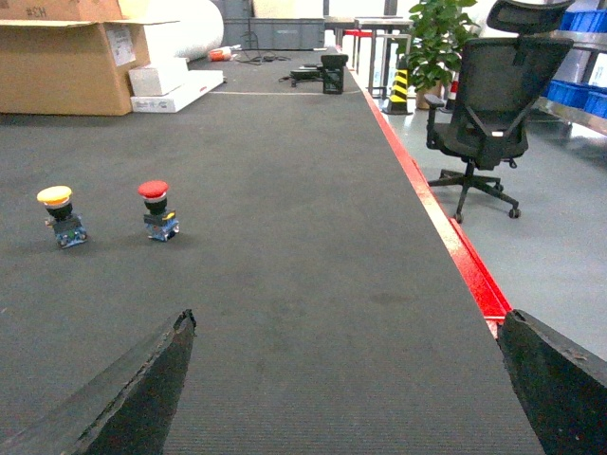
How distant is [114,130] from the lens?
1009mm

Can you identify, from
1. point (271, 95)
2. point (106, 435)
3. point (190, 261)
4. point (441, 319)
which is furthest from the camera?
point (271, 95)

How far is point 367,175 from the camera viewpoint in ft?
2.505

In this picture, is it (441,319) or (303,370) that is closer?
(303,370)

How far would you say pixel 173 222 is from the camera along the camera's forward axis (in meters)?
0.535

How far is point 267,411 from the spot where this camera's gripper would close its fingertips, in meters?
0.250

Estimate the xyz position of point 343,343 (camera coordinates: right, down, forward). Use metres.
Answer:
(0.033, 0.106, 0.375)

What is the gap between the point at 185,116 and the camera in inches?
44.81

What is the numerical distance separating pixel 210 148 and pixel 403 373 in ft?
2.362

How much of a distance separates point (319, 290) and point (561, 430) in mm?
369

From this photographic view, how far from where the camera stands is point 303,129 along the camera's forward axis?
1.028 meters

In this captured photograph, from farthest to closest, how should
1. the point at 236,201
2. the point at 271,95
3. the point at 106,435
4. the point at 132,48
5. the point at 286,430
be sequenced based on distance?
the point at 271,95, the point at 132,48, the point at 236,201, the point at 286,430, the point at 106,435

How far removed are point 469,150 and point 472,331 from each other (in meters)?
1.912

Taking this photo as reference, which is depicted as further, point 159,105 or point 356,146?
point 159,105

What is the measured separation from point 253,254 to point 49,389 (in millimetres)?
258

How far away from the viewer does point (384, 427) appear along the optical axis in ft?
1.000

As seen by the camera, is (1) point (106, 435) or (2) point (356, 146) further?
(2) point (356, 146)

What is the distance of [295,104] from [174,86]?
0.395 meters

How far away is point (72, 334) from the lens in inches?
15.07

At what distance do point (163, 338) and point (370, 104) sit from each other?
51.16 inches

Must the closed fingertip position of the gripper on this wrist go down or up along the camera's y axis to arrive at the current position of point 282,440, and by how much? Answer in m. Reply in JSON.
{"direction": "down", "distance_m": 0.136}

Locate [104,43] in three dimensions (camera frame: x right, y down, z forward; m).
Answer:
(-0.558, -0.527, 1.027)

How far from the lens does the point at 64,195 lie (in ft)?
1.597

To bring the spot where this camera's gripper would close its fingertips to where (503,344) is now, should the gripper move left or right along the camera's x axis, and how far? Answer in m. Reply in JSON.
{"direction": "right", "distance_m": 0.042}

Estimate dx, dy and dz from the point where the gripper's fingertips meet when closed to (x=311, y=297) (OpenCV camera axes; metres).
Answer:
(-0.008, 0.046, 0.334)

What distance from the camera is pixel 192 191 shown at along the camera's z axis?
0.689m

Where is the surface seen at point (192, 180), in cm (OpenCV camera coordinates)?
(-22.8, -10.8, 73.5)
